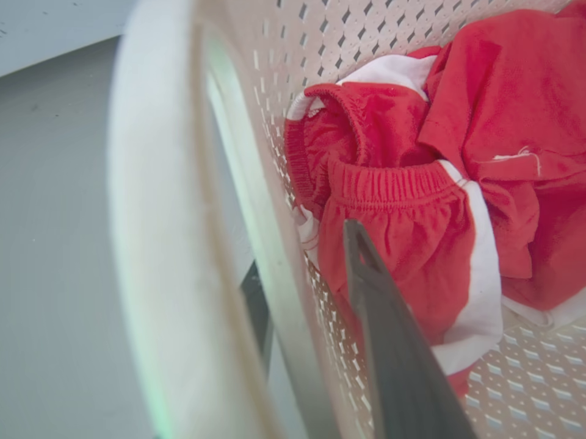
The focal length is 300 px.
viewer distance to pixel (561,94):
0.191m.
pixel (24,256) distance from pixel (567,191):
0.411m.
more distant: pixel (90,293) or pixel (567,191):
Pixel (90,293).
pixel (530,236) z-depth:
0.194m.
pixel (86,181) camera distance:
0.245m.
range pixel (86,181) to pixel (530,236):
0.335m.
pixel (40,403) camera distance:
0.237m.
